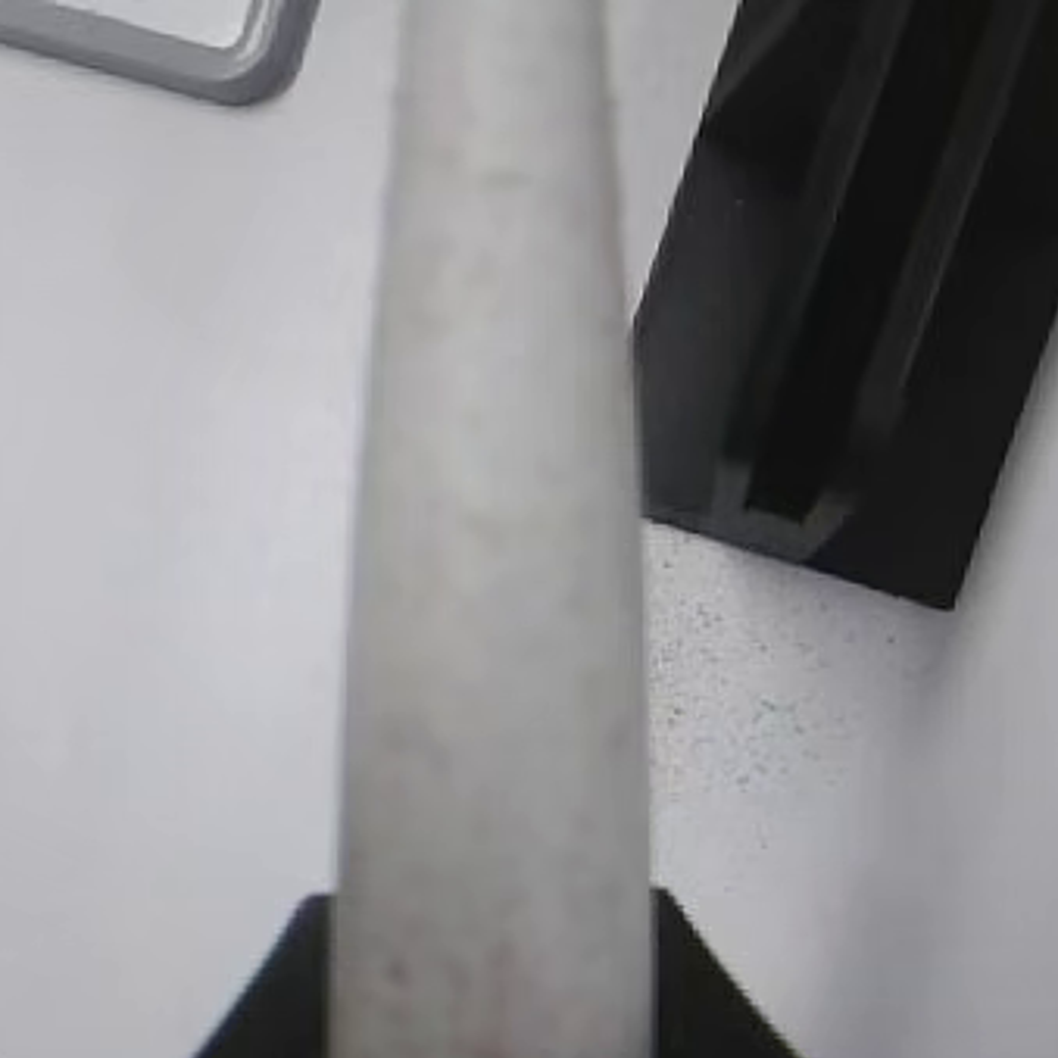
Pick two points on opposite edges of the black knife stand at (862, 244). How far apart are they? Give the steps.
Physical size ≈ 7.8 cm
Edge pixels: (681, 182), (1055, 312)
Size in the image = √((1055 - 681)² + (312 - 182)²) = 396 px
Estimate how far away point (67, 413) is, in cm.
33.4
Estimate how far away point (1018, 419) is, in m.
0.30
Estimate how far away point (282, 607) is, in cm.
32.8
